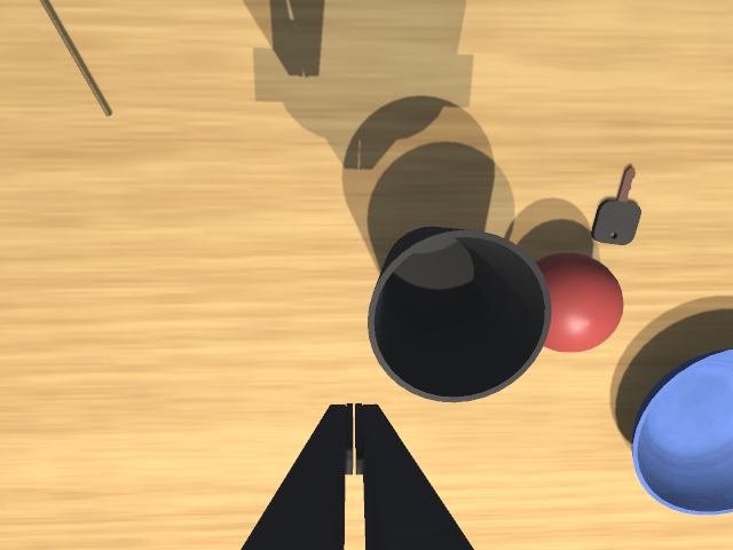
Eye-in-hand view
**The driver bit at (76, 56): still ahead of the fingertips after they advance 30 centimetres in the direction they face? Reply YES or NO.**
NO

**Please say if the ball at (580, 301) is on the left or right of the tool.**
right

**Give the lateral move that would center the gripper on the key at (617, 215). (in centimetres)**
15.9 right

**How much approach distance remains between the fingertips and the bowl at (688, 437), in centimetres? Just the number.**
14.3

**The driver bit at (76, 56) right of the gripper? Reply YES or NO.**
NO

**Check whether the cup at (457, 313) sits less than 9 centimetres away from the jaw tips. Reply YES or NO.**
NO

